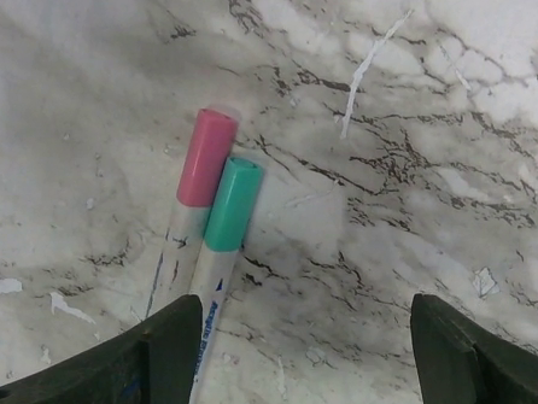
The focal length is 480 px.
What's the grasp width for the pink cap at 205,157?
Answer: 0.5 inches
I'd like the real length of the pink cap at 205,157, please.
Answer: 1.2 inches
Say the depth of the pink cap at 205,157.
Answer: 5.9 inches
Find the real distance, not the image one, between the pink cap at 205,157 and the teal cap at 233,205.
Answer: 0.7 inches
